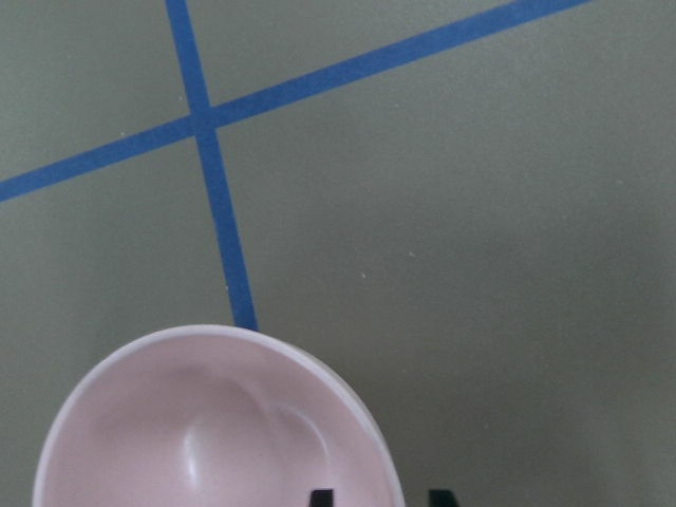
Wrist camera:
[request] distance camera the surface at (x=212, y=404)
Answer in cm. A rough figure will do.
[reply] 21 centimeters.
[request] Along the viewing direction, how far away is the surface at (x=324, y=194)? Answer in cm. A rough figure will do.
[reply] 20 centimeters.
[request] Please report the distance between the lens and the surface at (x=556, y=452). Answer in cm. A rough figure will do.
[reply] 18 centimeters.
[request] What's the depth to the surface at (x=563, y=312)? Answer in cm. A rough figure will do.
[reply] 19 centimeters.
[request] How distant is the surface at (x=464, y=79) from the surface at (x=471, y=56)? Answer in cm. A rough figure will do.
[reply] 1 centimeter.
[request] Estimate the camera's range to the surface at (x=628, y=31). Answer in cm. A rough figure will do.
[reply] 19 centimeters.
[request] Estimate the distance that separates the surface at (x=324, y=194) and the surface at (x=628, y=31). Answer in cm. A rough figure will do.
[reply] 13 centimeters.
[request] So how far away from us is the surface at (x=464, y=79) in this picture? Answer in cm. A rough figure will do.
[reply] 20 centimeters.
